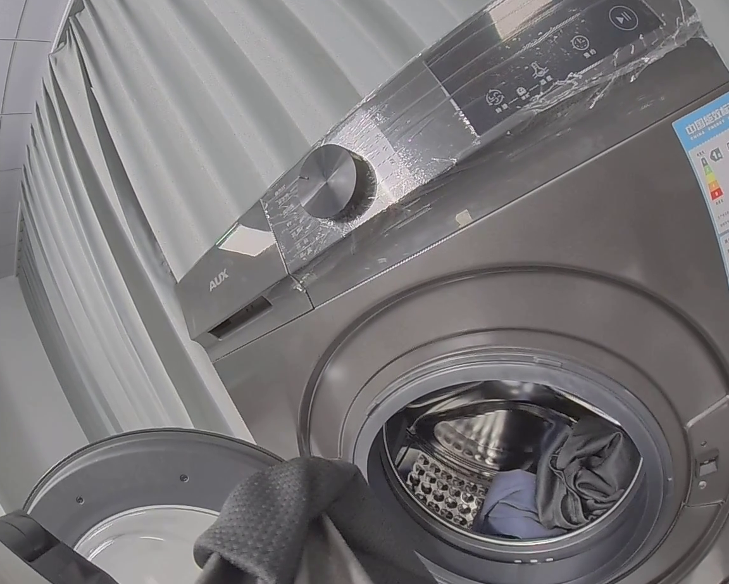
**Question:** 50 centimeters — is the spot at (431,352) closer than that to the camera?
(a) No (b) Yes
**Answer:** (b) Yes

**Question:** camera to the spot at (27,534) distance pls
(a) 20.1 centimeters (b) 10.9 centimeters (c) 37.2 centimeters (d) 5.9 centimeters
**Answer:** (b) 10.9 centimeters

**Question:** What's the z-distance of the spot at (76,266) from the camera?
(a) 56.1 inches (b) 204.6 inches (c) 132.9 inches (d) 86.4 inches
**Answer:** (a) 56.1 inches

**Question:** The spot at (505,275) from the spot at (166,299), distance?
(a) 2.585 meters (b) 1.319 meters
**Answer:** (b) 1.319 meters

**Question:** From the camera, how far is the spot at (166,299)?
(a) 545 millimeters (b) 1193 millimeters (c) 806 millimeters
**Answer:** (b) 1193 millimeters

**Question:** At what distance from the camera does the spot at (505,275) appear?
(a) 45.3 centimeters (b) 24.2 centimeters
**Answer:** (b) 24.2 centimeters

